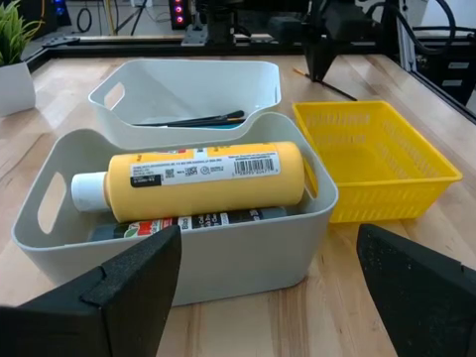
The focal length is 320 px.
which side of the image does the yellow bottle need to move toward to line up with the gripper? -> right
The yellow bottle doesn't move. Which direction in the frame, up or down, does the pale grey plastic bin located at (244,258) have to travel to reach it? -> up
